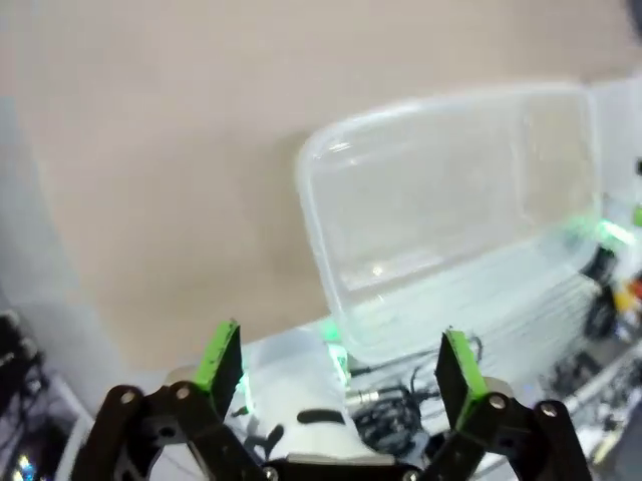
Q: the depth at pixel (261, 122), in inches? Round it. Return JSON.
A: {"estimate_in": 13}
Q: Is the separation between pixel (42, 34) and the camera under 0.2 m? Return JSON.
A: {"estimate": false}
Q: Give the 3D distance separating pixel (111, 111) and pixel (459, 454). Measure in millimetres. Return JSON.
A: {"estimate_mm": 357}
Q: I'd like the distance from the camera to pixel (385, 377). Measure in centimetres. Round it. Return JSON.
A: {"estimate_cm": 62}
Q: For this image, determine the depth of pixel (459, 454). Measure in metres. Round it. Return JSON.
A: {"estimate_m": 0.07}
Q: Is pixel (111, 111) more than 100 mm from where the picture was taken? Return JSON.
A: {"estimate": true}
